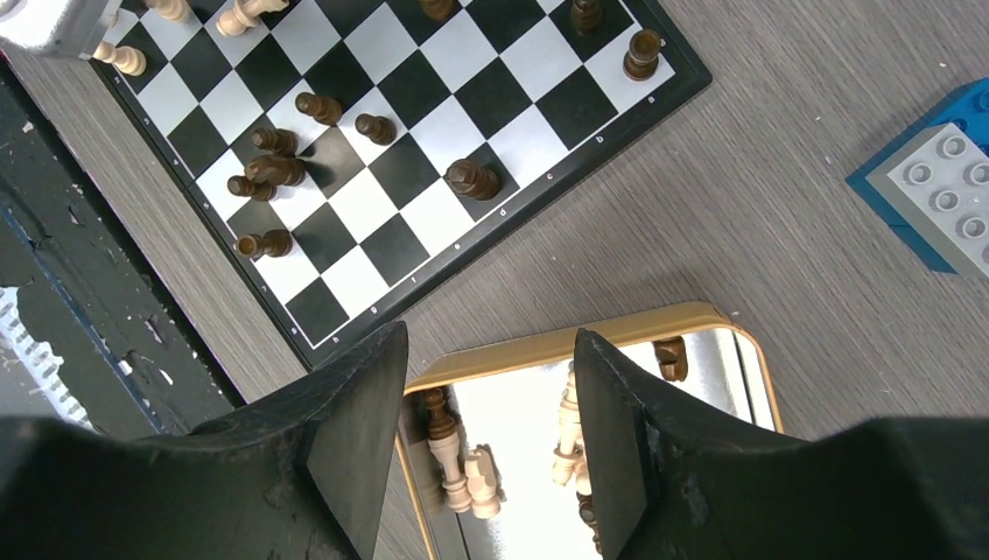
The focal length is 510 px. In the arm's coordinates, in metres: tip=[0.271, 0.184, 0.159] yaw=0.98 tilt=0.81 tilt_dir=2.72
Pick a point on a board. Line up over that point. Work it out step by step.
Board: at (503, 90)
Going straight down, the gripper lands at: (536, 290)
Offset right in the picture: about -0.017 m
Offset up in the picture: about 0.108 m
Picture right, in the arm's axes = (cos(yaw), sin(yaw)) = (cos(0.98), sin(0.98)) = (0.557, 0.830)
Picture up, in the arm's axes = (-sin(yaw), cos(yaw)) = (-0.830, 0.557)
Move = offset right * picture right + offset up * picture up = -0.017 * (0.557, 0.830) + 0.108 * (-0.830, 0.557) = (-0.099, 0.046) m
Target = tip + move = (0.271, 0.184) + (-0.099, 0.046) = (0.172, 0.230) m
Length of the move = sqrt((-0.099)^2 + 0.046^2) = 0.109 m
Already lined up (within 0.02 m)? 0.109 >= 0.02, so no
